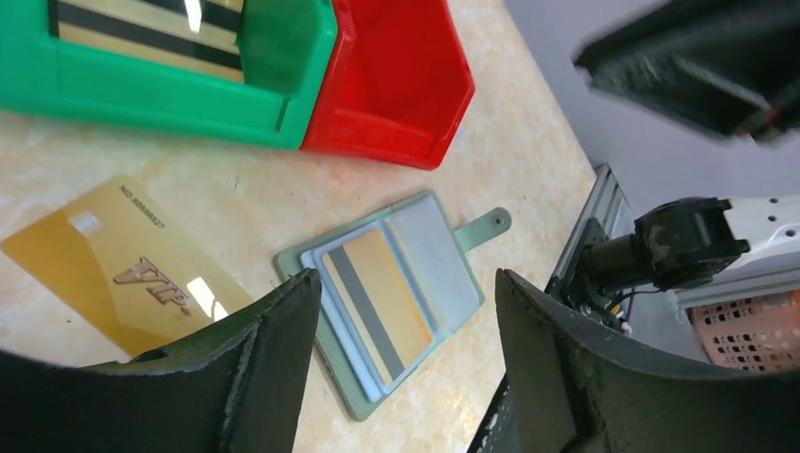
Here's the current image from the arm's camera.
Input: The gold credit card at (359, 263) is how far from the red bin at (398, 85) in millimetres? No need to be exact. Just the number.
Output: 150
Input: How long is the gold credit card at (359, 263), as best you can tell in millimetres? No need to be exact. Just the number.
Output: 87
